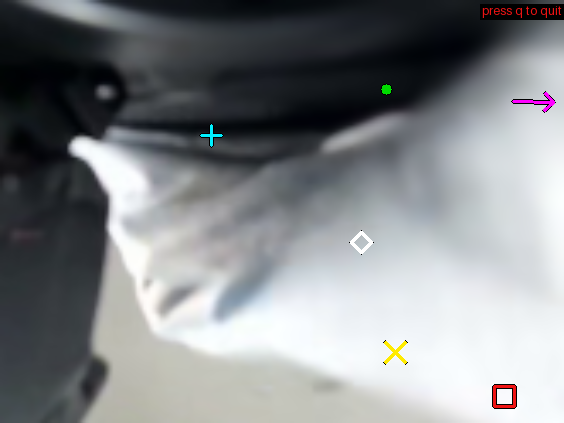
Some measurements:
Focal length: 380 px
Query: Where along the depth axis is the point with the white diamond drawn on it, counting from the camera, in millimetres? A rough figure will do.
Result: 81 mm
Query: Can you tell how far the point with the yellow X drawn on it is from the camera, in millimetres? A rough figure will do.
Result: 81 mm
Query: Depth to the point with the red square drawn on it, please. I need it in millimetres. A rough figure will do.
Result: 75 mm
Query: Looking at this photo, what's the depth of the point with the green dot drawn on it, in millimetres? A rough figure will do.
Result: 73 mm
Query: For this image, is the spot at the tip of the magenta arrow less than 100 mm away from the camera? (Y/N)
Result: Y
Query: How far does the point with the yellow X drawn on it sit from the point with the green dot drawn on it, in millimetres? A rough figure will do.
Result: 54 mm
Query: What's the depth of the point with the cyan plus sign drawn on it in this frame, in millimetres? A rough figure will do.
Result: 86 mm
